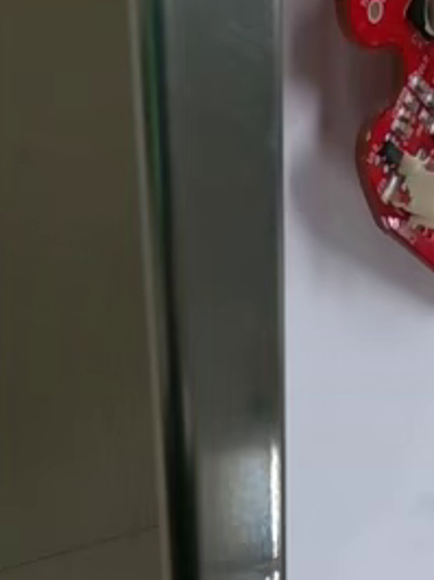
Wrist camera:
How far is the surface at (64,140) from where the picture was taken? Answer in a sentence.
In camera coordinates, the surface at (64,140) has a depth of 10.6 cm.
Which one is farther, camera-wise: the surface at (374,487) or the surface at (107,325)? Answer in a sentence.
Between the surface at (107,325) and the surface at (374,487), the one that lies farther from the camera is the surface at (374,487).
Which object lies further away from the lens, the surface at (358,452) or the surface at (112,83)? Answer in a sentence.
In this photo, of the surface at (358,452) and the surface at (112,83), the more distant one is the surface at (358,452).
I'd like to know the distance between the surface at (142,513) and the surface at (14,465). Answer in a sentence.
As the crow flies, the surface at (142,513) to the surface at (14,465) is 2.2 cm.
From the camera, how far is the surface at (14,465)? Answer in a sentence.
The distance from the camera to the surface at (14,465) is 11.1 cm.
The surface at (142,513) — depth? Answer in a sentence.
The distance from the camera to the surface at (142,513) is 12.3 cm.
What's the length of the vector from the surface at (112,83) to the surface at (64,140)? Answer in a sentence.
The direct distance between the surface at (112,83) and the surface at (64,140) works out to 0.9 cm.
